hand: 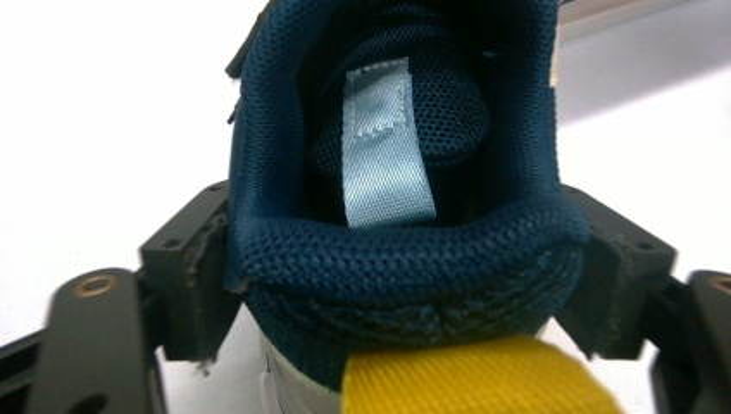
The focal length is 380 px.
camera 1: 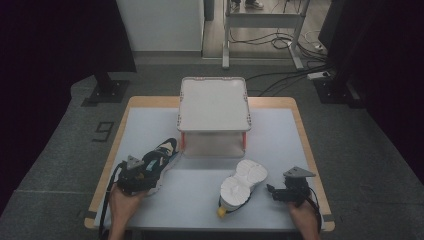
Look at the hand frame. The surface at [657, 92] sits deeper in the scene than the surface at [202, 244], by 11 centimetres.
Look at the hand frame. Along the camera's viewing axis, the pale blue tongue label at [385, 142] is 7 centimetres out.
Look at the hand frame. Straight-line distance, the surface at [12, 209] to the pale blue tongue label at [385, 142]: 17 centimetres.
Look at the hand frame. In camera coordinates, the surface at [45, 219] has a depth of 15 centimetres.
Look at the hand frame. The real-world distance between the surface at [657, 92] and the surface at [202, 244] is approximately 23 centimetres.
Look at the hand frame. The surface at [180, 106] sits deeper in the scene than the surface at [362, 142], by 11 centimetres.
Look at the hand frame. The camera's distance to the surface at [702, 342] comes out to 6 centimetres.
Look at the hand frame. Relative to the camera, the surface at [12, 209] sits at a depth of 16 centimetres.
